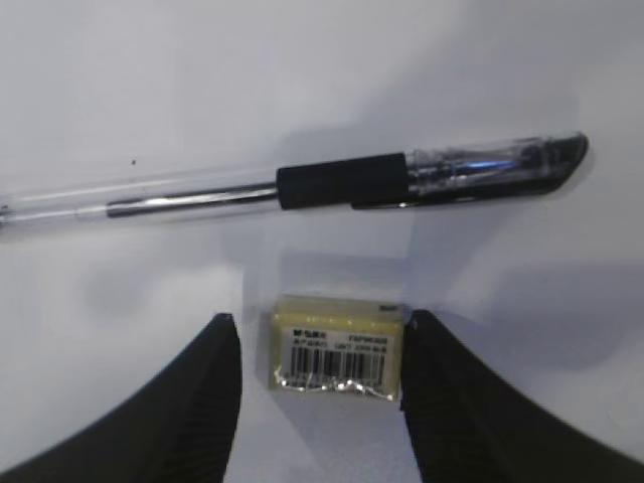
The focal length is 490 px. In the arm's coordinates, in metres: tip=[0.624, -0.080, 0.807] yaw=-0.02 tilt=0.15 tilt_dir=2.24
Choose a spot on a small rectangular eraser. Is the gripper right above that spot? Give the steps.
Small rectangular eraser: at (336, 347)
Going straight down, the gripper lands at: (318, 326)
Offset right in the image ≈ 0.005 m
Offset up in the image ≈ -0.002 m
Image right, in the arm's axes = (cos(yaw), sin(yaw)) = (cos(-0.02), sin(-0.02)) = (1.000, -0.020)
Image up, in the arm's axes = (-sin(yaw), cos(yaw)) = (0.020, 1.000)
Move = offset right × image right + offset up × image up = 0.005 × (1.000, -0.020) + (-0.002) × (0.020, 1.000) = (0.005, -0.002) m
Goal = tip + move = (0.624, -0.080) + (0.005, -0.002) = (0.629, -0.082) m
Distance to move = √(0.005² + (-0.002)²) = 0.005 m
Lined up (within 0.02 m)? 0.005 < 0.02, so yes
